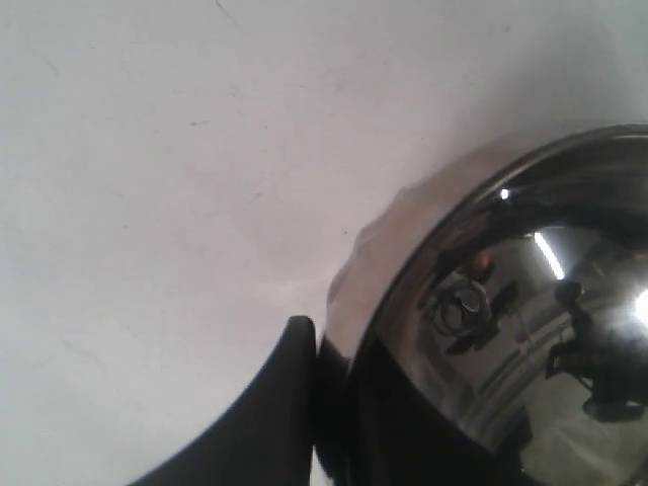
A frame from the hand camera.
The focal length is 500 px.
Query: the depth at the steel bowl at pixel x=527, y=303?
Result: around 142 millimetres
Query: the depth at the spot at x=403, y=39?
Result: around 141 millimetres
Query: the depth at the spot at x=561, y=254?
Result: around 142 millimetres
Query: the depth at the spot at x=290, y=264?
Result: around 144 millimetres
Query: the depth at the spot at x=122, y=337?
Result: around 135 millimetres
Query: the depth at the spot at x=345, y=59?
Result: around 137 millimetres
Query: Say how far the spot at x=561, y=254 is from the steel bowl at pixel x=527, y=303.
Result: around 17 millimetres
